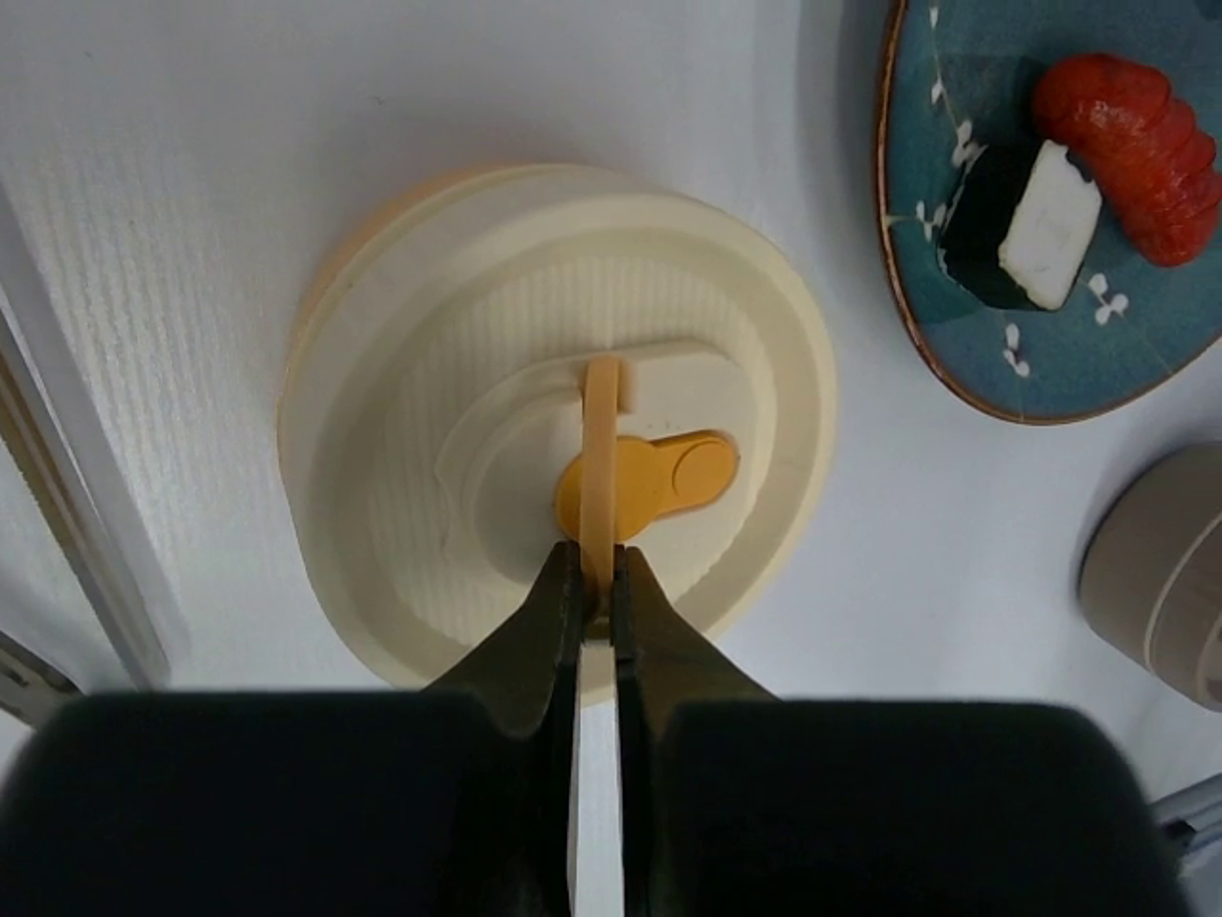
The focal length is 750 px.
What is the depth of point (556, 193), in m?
0.13
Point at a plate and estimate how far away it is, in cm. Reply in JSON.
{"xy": [965, 62], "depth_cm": 20.5}
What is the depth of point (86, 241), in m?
0.15
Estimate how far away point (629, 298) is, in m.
0.14
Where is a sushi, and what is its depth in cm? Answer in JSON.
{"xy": [1024, 211], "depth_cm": 20.5}
